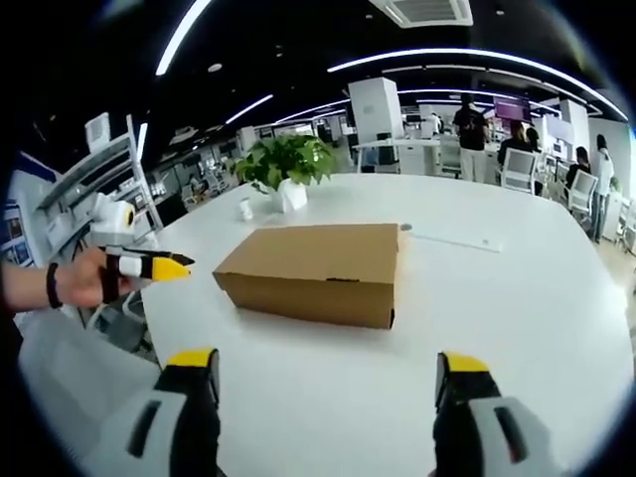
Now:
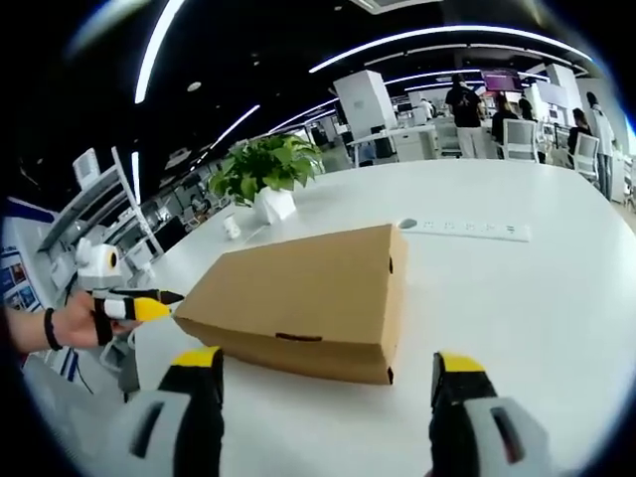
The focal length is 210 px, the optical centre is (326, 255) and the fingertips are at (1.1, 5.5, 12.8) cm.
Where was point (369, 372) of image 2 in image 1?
[373, 313]
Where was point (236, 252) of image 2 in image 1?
[268, 229]
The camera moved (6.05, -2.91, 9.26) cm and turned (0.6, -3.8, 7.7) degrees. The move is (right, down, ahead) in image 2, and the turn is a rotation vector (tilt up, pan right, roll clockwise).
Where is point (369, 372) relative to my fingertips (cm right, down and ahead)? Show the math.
Same point in image 1: (373, 313)
Lens distortion: too large to triangulate
Depth ≈ 15.4 cm
Right of the camera ≈ 3.5 cm
Down from the camera ≈ 9.8 cm
Offset = (right, down, depth) - fingertips = (3.5, 9.8, 15.4) - (1.1, 5.5, 12.8) = (2.4, 4.3, 2.6) cm
Between the fingers? no
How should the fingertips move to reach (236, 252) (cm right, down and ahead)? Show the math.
Same point in image 1: (268, 229)
Lens distortion: too large to triangulate
Depth ≈ 33.1 cm
Right of the camera ≈ -15.4 cm
Down from the camera ≈ -0.4 cm
Offset = (right, down, depth) - fingertips = (-15.4, -0.4, 33.1) - (1.1, 5.5, 12.8) = (-16.5, -5.9, 20.3) cm
Between the fingers? no
